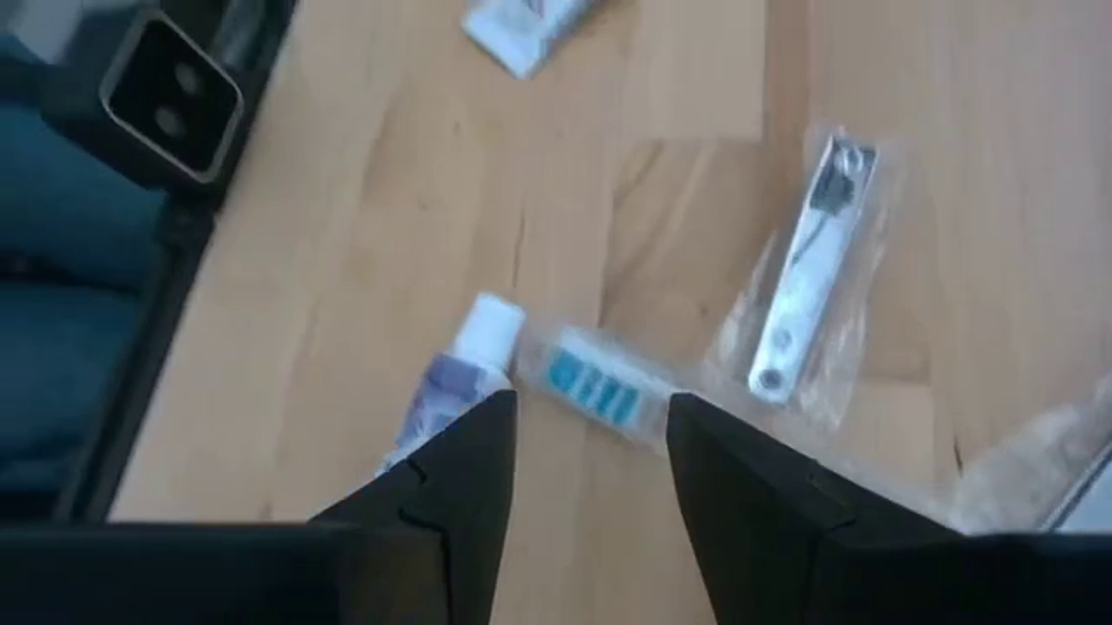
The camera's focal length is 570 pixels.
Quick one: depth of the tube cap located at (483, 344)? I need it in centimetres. Looks like 16.2 centimetres.
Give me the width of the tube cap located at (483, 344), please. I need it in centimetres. Looks like 1.6 centimetres.
